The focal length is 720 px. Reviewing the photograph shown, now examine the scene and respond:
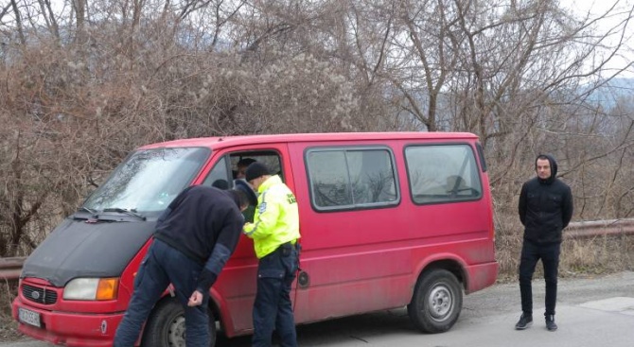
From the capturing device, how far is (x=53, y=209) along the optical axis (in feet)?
27.6

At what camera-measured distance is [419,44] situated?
1427cm

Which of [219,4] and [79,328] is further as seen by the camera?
[219,4]

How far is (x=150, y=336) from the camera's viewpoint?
5.54 metres

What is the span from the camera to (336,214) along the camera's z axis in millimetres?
6512

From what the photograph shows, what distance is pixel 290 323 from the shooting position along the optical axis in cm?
603

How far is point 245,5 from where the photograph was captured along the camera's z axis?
13000 mm

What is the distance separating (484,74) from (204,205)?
1015cm

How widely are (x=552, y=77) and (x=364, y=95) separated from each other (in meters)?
3.90

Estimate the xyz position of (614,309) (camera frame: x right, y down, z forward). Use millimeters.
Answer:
(3434, 1572, 8312)

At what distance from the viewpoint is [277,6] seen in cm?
1299

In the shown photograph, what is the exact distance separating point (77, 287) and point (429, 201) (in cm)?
345

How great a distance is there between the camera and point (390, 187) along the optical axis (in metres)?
6.99

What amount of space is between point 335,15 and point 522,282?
750cm

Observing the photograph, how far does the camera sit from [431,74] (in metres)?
14.5

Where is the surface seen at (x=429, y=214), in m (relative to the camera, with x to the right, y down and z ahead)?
(1.11, 0.40, 7.14)

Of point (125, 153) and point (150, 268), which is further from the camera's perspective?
point (125, 153)

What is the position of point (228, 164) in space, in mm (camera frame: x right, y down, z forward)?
(-756, -81, 6156)

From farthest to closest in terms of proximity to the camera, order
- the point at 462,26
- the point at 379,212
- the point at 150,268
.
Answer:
the point at 462,26
the point at 379,212
the point at 150,268

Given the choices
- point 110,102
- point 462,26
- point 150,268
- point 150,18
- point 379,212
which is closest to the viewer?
point 150,268

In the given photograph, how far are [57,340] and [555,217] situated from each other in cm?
486

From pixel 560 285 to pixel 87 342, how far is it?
6913mm

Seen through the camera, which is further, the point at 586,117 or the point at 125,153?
the point at 586,117
